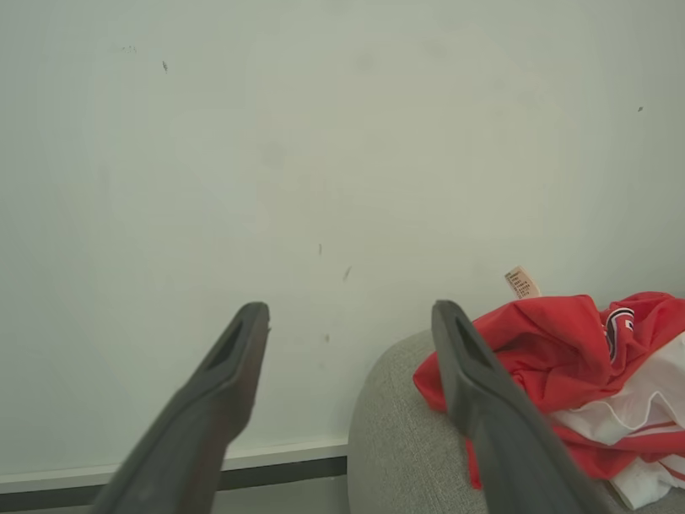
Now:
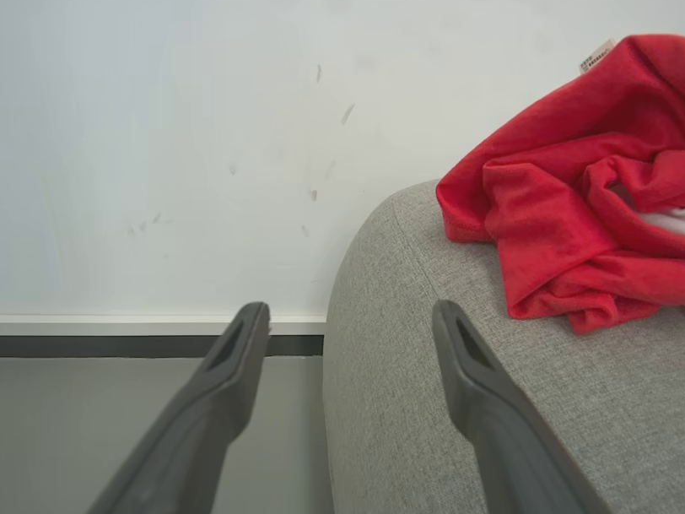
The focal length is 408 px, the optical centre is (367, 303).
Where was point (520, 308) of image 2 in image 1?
[479, 479]
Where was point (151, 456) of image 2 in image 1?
on the gripper
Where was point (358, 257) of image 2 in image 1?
[365, 411]
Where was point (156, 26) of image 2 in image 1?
[194, 239]
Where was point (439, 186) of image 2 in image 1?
[415, 374]
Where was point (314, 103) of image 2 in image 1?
[320, 273]
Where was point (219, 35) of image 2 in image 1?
[242, 237]
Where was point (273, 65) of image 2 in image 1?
[285, 251]
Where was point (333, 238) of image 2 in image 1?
[348, 370]
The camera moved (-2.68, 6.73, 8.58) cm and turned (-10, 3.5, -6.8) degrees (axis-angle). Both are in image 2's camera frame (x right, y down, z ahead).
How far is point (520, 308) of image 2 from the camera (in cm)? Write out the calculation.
Match in image 1: (479, 479)
Lens distortion: small
With the camera's turn undone = (479, 479) rotated by (10, -3.5, 6.8) degrees = (431, 408)
Shift in y = 408 - 308 = 100 px
Pixels from centre = 408 - 303 = 105 px
Depth = (focal length * move down - pixels from centre * move ahead) / shift = (408 * 6.73 - 105 * 8.58) / 100 = (2745.84 - 900.9) / 100 = 1844.94 / 100 = 18.4 cm
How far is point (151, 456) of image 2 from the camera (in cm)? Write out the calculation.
Match in image 1: it moves with the camera, so can't triangulate
Depth by eye ≈ 6.5 cm
